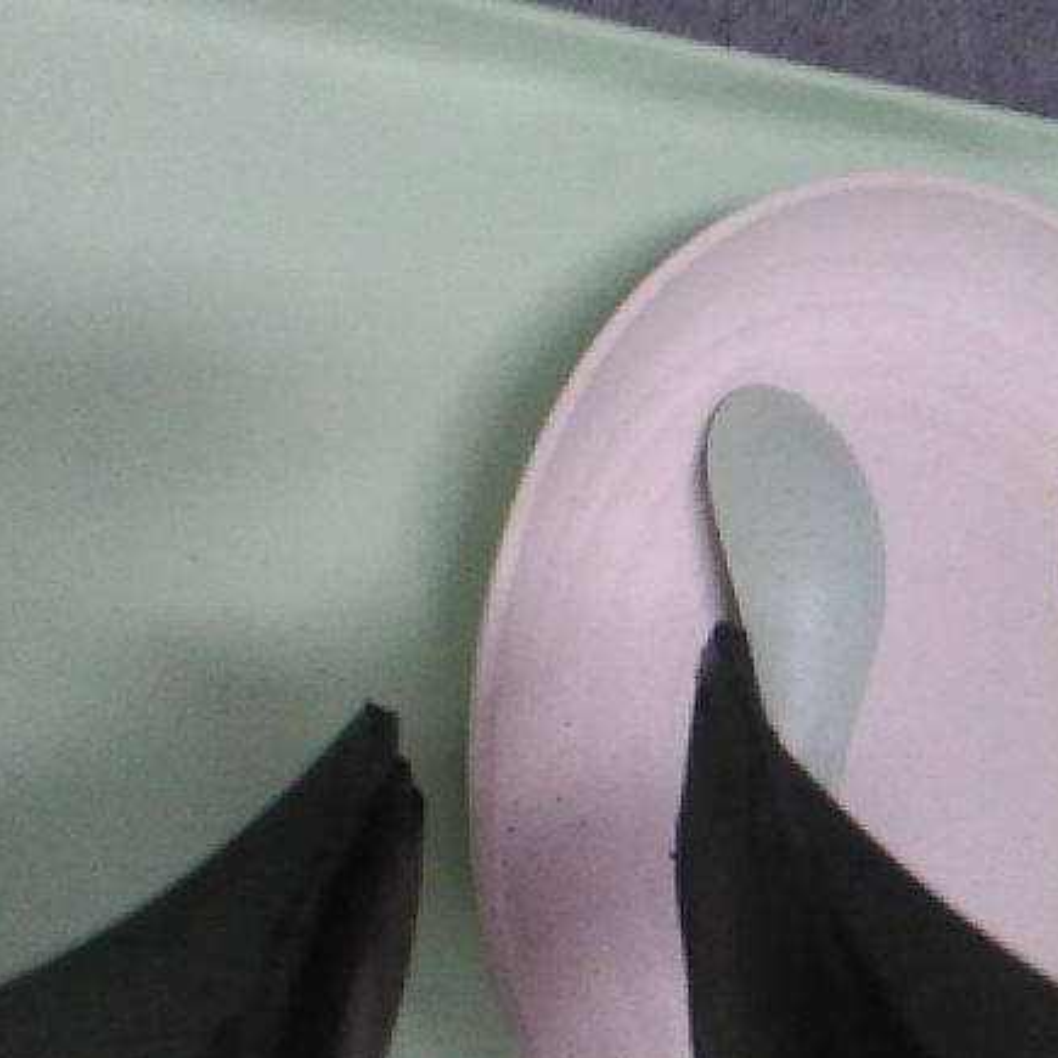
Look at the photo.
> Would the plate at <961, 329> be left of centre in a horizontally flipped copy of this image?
yes
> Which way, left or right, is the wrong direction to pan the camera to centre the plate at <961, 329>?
left
